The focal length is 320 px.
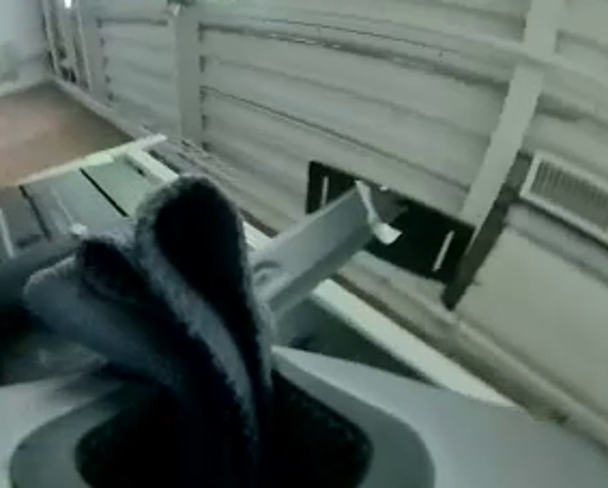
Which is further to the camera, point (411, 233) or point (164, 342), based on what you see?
point (411, 233)

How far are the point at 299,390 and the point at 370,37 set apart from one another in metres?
1.591

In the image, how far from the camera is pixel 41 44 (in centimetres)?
314.4

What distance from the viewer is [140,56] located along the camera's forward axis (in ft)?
8.118

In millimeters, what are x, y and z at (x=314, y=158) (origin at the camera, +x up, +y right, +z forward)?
(493, 72, 1855)

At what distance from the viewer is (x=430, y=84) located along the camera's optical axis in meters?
1.279

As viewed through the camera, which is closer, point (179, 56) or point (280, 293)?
point (280, 293)

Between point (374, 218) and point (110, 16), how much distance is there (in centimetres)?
371.4

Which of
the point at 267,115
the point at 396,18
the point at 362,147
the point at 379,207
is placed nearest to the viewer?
the point at 379,207

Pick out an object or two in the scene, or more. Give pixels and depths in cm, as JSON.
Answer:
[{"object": "cloth", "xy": [177, 265], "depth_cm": 6.9}]

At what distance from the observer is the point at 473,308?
4.242ft

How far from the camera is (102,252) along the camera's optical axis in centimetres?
6.7

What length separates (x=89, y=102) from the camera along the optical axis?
2917 mm

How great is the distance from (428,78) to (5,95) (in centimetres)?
541.3

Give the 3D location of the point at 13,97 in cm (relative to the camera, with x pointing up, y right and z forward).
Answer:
(196.8, -401.2, 307.6)

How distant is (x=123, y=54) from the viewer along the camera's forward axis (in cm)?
263.4

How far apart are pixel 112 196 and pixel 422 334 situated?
4.423 ft

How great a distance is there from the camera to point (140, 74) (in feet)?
8.565
